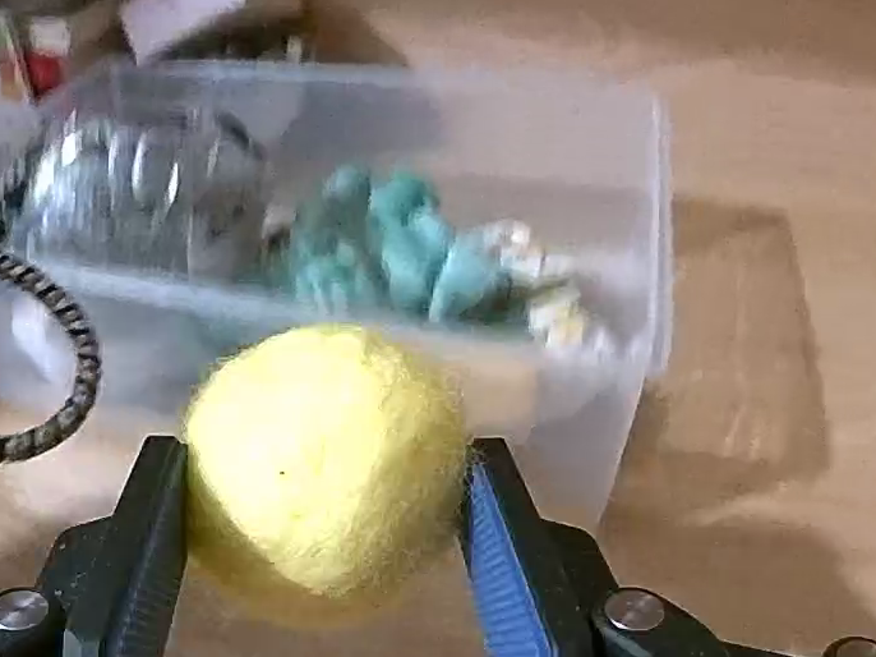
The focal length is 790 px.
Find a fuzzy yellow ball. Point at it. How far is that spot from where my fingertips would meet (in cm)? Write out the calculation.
Where the fingertips would meet: at (330, 487), depth: about 12.9 cm
Fuzzy yellow ball: at (330, 446), depth: about 10.7 cm
Ahead = object depth - fingertip depth = 10.7 - 12.9 = -2.2 cm
Right of the fingertips: about 0.0 cm
Down from the fingertips: about -1.2 cm
Total distance = sqrt(ahead^2 + right^2 + down^2) = sqrt((-2.2)^2 + 0.0^2 + (-1.2)^2) = 2.5 cm
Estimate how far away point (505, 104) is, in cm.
30.4
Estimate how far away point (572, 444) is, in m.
0.195
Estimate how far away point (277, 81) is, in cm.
33.6
